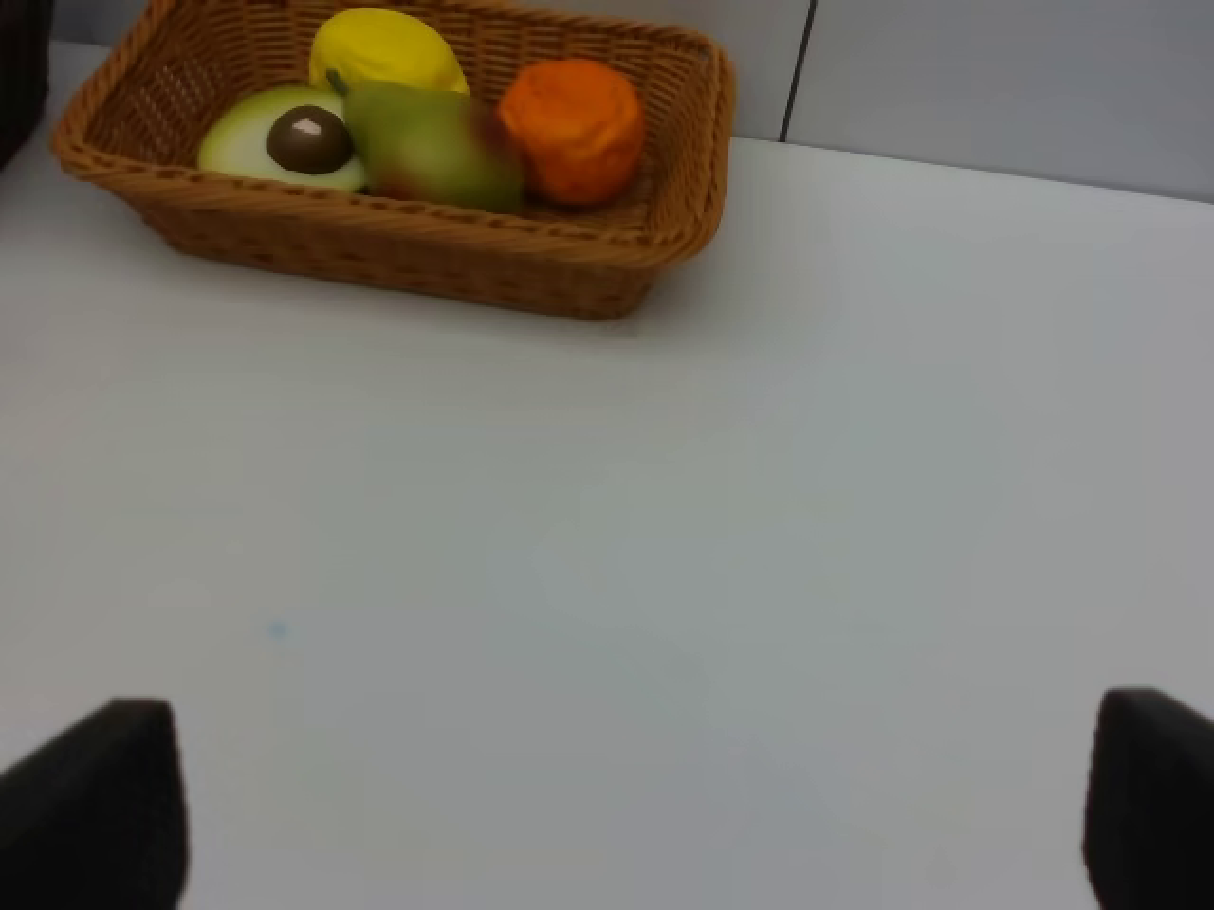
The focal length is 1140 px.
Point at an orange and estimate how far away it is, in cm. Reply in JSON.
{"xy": [575, 118], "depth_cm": 54.7}
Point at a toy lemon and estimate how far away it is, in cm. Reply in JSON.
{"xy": [368, 46], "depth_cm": 55.9}
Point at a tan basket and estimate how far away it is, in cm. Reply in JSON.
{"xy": [133, 127], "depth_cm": 54.2}
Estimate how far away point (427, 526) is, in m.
0.46
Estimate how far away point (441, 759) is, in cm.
39.5
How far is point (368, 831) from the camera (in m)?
0.38
